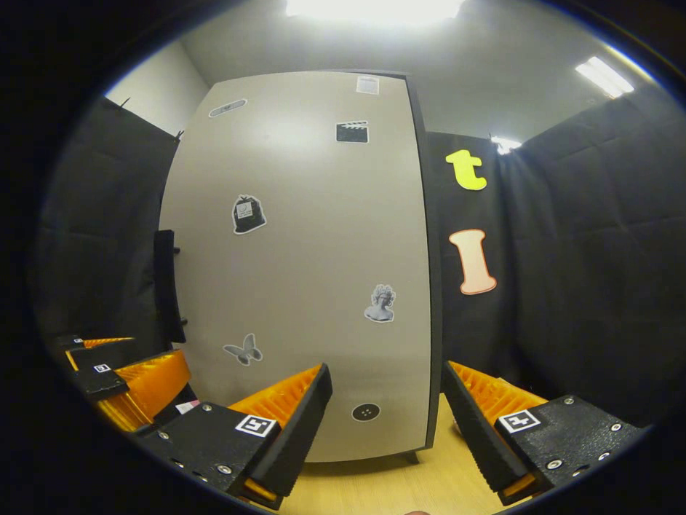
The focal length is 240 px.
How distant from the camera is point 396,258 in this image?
26.3cm

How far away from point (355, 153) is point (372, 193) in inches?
2.53

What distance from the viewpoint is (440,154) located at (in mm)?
972

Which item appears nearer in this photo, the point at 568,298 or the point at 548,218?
the point at 568,298

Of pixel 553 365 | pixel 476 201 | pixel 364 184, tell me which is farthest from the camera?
pixel 476 201

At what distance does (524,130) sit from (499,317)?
43.92 inches

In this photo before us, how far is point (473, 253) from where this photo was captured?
0.844m

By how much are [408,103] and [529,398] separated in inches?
16.74

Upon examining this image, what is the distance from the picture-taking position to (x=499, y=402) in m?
0.072

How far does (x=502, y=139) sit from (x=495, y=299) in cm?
101.8

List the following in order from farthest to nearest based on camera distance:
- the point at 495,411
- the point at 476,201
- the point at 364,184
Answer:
the point at 476,201
the point at 364,184
the point at 495,411

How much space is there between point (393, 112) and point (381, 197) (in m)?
0.168

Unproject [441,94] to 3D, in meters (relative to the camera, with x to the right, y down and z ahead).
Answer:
(0.501, -1.073, 0.929)

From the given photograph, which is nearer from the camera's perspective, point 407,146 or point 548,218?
point 407,146

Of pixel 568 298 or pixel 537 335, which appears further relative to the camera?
pixel 537 335

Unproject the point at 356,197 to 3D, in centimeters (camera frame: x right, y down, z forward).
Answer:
(1.3, -7.7, 25.8)

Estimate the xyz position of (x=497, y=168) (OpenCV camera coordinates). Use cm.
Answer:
(77.5, -54.1, 93.4)

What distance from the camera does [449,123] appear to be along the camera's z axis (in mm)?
1020

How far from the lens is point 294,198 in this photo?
24.3cm

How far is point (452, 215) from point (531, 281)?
1.579 ft

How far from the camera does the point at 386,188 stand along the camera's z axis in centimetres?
26.7

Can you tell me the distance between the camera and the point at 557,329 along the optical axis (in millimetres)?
572

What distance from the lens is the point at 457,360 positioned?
75.2cm
